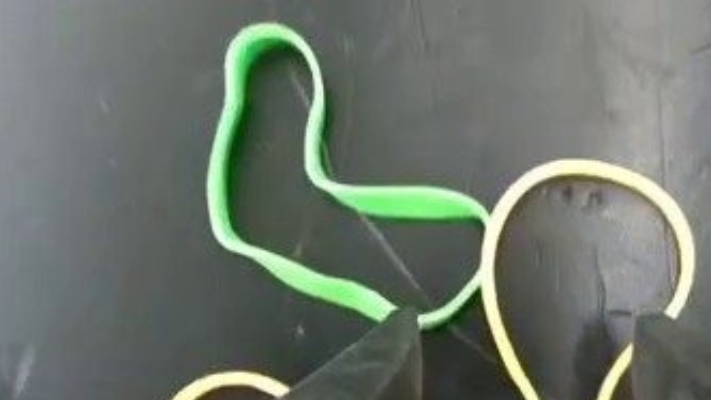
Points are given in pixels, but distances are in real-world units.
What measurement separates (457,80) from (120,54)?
0.224 ft

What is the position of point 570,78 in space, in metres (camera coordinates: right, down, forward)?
(0.042, -0.024, 0.132)

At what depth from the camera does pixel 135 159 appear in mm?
146

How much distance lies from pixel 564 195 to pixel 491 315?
0.088ft

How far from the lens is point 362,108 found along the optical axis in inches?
5.47

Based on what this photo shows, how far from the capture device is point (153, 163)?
0.146 metres

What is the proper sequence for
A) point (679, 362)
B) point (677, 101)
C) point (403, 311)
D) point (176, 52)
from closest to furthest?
point (679, 362) < point (403, 311) < point (677, 101) < point (176, 52)

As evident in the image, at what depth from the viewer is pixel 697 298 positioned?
4.79 inches

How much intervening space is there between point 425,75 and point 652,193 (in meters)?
0.050

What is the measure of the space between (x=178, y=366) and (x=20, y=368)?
32mm

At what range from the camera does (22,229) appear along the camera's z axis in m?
0.149

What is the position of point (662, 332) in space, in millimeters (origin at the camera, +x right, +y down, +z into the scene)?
(42, 18, 89)

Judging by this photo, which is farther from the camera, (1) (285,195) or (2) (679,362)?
(1) (285,195)

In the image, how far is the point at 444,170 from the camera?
0.134m

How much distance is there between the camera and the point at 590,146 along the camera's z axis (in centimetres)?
12.9

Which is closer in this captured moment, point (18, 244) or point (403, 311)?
point (403, 311)

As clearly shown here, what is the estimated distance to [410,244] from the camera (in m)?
0.133
